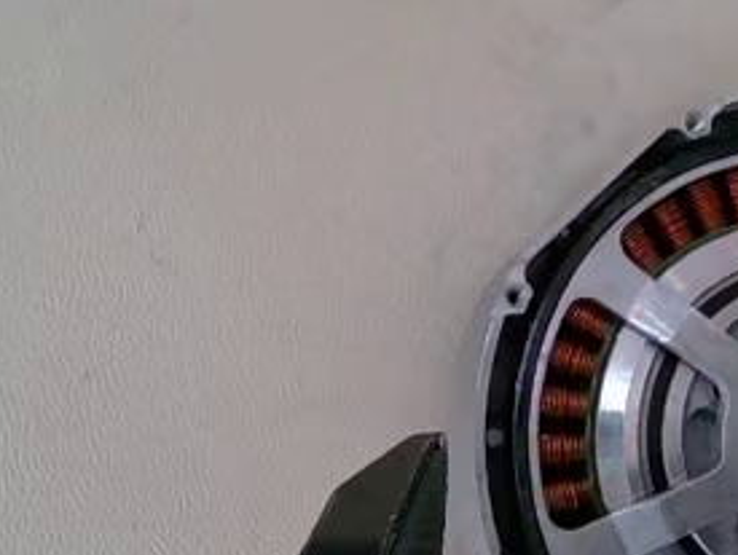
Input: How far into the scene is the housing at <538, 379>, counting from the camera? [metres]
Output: roughly 0.143 m
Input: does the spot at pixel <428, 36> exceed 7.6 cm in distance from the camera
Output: yes
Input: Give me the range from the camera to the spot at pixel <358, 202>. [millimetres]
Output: roughly 162 mm
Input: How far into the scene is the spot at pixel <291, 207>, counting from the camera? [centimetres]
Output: roughly 16.1 cm
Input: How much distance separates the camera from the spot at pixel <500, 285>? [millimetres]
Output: roughly 161 mm
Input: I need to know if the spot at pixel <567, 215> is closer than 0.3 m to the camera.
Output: yes
